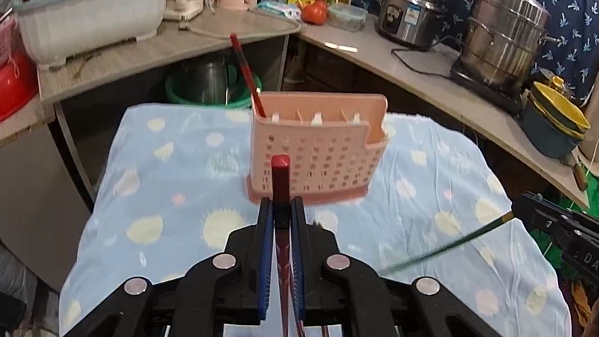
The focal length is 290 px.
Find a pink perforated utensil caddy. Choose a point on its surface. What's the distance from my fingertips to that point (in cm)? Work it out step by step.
Where the fingertips would meet: pixel (281, 205), depth ≈ 13.1 cm
Pink perforated utensil caddy: pixel (337, 154), depth ≈ 36.0 cm
Ahead = object depth − fingertip depth = 36.0 − 13.1 = 22.9 cm
Right of the fingertips ≈ 7.0 cm
Down from the fingertips ≈ -0.4 cm
Total distance = √(ahead² + right² + down²) = √(22.9² + 7.0² + (-0.4)²) = 23.9 cm
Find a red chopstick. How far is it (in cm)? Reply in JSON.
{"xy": [234, 41], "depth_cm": 30.8}
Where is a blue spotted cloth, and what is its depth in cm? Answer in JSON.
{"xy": [172, 199], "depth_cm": 37.7}
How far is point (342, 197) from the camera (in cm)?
42.1
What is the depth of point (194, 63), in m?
0.889
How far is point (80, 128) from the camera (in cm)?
82.0
